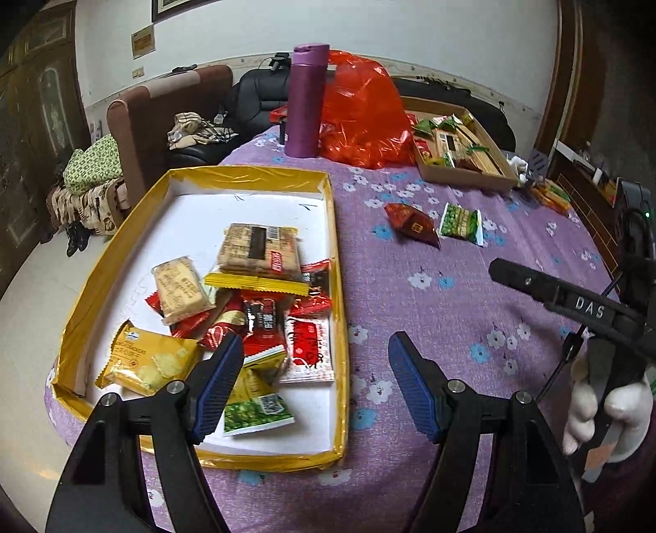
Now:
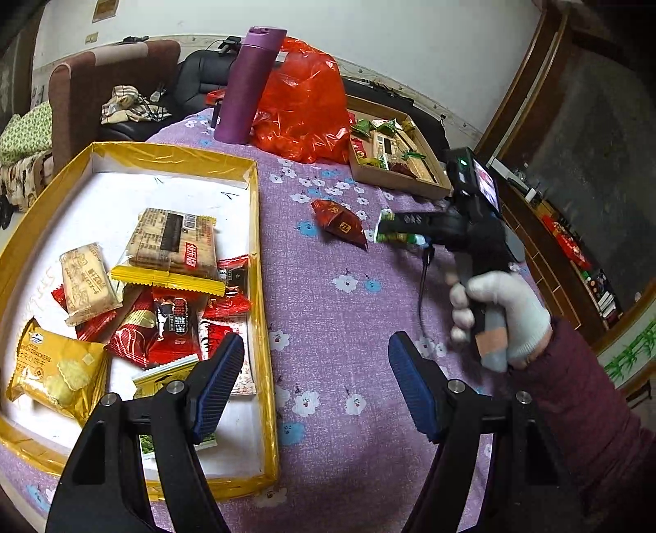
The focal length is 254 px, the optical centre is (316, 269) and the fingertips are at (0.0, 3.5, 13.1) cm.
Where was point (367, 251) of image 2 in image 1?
[440, 249]
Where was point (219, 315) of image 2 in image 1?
[303, 313]
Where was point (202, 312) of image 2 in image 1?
[288, 310]
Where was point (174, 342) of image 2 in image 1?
[262, 336]
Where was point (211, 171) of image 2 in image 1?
[287, 186]
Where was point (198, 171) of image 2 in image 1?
[274, 186]
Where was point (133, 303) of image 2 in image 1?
[225, 304]
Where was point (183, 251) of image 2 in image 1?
[269, 259]
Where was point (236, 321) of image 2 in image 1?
[319, 317]
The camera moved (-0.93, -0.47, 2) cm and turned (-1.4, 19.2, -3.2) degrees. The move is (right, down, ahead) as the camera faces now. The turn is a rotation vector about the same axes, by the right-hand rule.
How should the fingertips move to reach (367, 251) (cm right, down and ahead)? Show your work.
In image 1: (440, 249)
Lens distortion: too large to triangulate
Depth: about 30.0 cm
Right of the camera: about 6.2 cm
Down from the camera: about -2.1 cm
Offset = (right, down, depth) - fingertips = (6.2, -2.1, 30.0) - (0.0, 3.5, 13.1) = (6.2, -5.6, 16.9) cm
Between the fingers? no
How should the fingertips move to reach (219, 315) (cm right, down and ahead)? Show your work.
In image 1: (303, 313)
Lens distortion: small
With the camera's turn undone = (303, 313) rotated by (1.4, -19.2, 3.2) degrees = (210, 306)
Shift in x = 210 - 219 = -9 px, too small to triangulate
Depth: about 16.9 cm
Right of the camera: about -6.9 cm
Down from the camera: about 3.3 cm
Offset = (right, down, depth) - fingertips = (-6.9, 3.3, 16.9) - (0.0, 3.5, 13.1) = (-6.9, -0.2, 3.8) cm
Between the fingers? no
